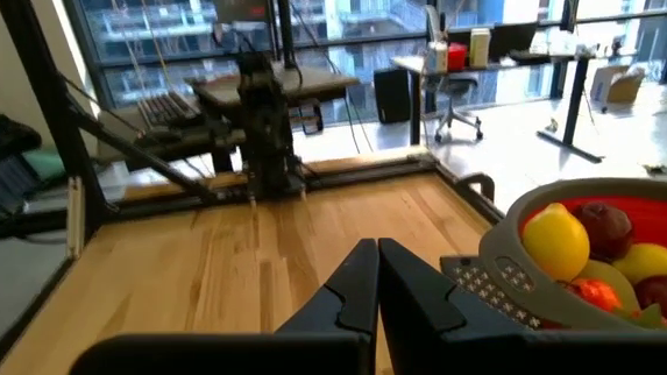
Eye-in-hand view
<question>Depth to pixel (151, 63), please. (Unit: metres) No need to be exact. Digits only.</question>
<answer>3.5</answer>
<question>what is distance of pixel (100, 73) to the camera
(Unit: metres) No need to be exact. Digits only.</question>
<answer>3.4</answer>
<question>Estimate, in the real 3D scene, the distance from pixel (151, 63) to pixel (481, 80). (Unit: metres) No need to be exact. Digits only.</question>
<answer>3.3</answer>
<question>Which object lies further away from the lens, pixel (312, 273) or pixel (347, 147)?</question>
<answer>pixel (347, 147)</answer>
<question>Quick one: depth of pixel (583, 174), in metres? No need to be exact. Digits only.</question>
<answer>2.8</answer>
